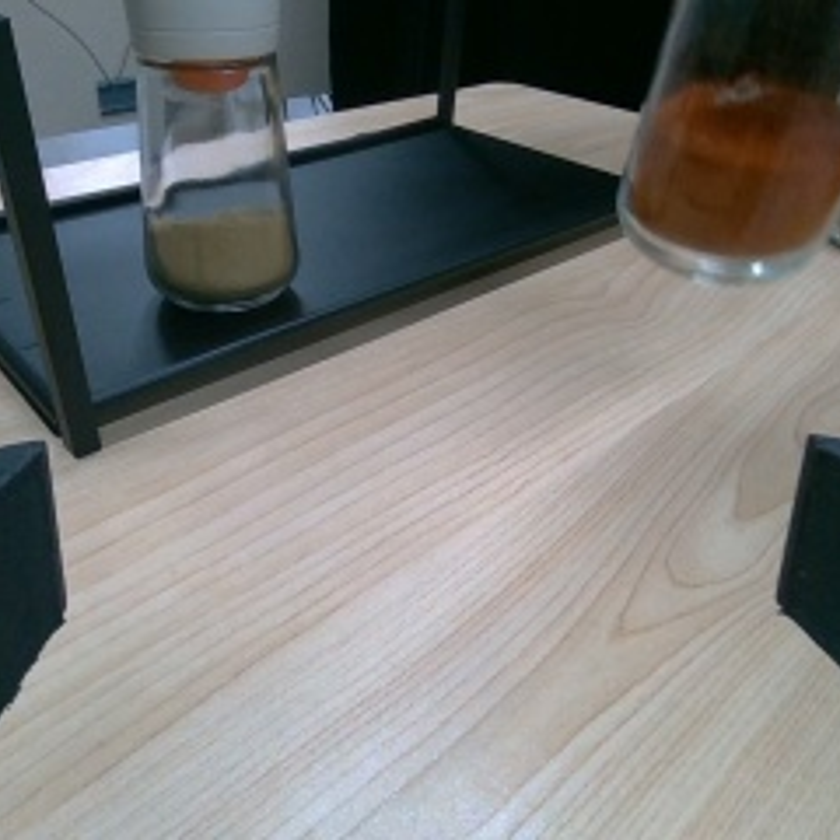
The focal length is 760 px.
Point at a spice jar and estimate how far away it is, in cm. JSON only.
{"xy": [211, 148], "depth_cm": 30.6}
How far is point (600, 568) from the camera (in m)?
0.254
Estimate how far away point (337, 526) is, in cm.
26.6
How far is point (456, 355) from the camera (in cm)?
36.6
